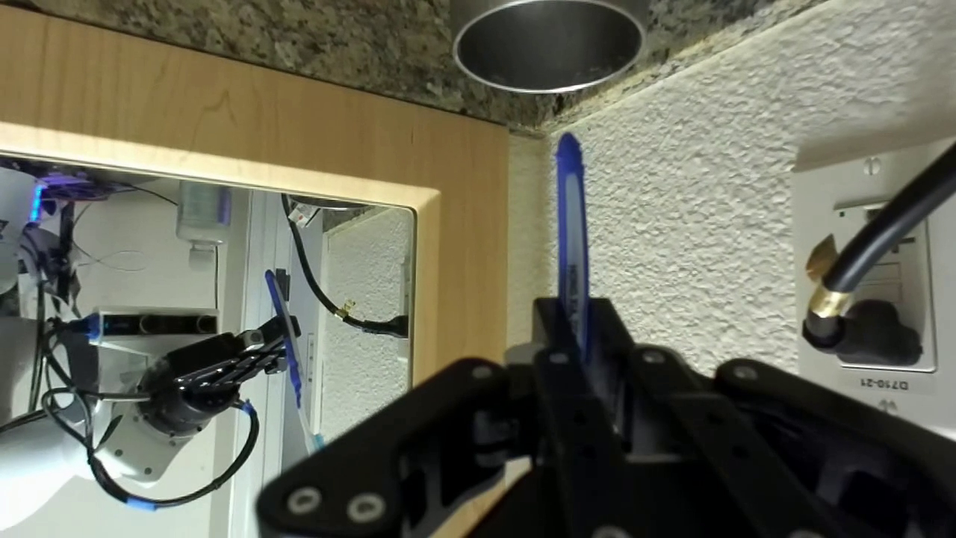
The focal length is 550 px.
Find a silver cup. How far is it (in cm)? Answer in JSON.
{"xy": [548, 44], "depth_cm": 27.1}
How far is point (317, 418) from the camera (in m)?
0.85
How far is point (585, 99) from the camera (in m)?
0.38
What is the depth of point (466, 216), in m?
0.36
